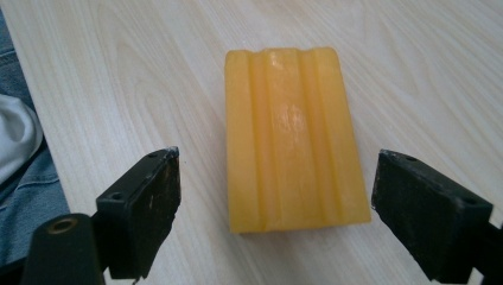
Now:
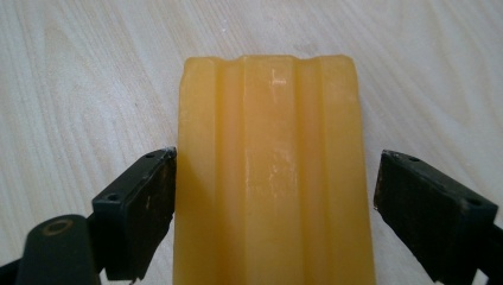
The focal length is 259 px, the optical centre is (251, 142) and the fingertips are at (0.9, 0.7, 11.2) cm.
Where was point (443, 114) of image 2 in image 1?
[400, 91]
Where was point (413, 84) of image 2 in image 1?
[378, 72]
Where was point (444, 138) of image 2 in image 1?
[403, 106]
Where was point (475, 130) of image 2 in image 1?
[423, 100]
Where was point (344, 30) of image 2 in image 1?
[327, 40]
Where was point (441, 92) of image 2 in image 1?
[398, 76]
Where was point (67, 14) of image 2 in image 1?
[132, 34]
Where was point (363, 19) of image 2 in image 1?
[340, 33]
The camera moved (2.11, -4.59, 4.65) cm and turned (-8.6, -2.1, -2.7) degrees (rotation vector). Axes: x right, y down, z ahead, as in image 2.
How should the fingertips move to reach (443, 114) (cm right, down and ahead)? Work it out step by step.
In image 1: (400, 91)
Lens distortion: small
Corrected for the turn = (400, 91) rotated by (8.6, 2.1, 2.7) degrees = (423, 55)
Parallax in y = 55 − 114 = -59 px
Pixels from centre = 55 − 142 = -87 px
Depth = (focal length × move down − pixels from centre × move ahead) / parallax = (259 × (-4.59) − (-87) × 4.65) / (-59) = (-1188.81 − (-404.55)) / (-59) = -784.26 / (-59) = 13.3 cm
Right of the camera = (x − centre x) × depth / focal length = (443 − 251) × 13.3 / 259 = 9.9 cm
Down from the camera = (y − centre y) × depth / focal length = (114 − 142) × 13.3 / 259 = -1.4 cm
Offset = (right, down, depth) − fingertips = (9.9, -1.4, 13.3) − (0.9, 0.7, 11.2) = (9.0, -2.1, 2.1) cm
Is that point where the fingertips would close? no
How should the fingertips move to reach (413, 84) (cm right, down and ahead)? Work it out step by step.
In image 1: (378, 72)
Lens distortion: small
Corrected for the turn = (378, 72) rotated by (8.6, 2.1, 2.7) degrees = (402, 33)
Parallax in y = 33 − 84 = -51 px
Pixels from centre = 33 − 142 = -109 px
Depth = (focal length × move down − pixels from centre × move ahead) / parallax = (259 × (-4.59) − (-109) × 4.65) / (-51) = (-1188.81 − (-506.85)) / (-51) = -681.96 / (-51) = 13.4 cm
Right of the camera = (x − centre x) × depth / focal length = (413 − 251) × 13.4 / 259 = 8.4 cm
Down from the camera = (y − centre y) × depth / focal length = (84 − 142) × 13.4 / 259 = -3.0 cm
Offset = (right, down, depth) − fingertips = (8.4, -3.0, 13.4) − (0.9, 0.7, 11.2) = (7.5, -3.7, 2.2) cm
Is that point where the fingertips would close? no
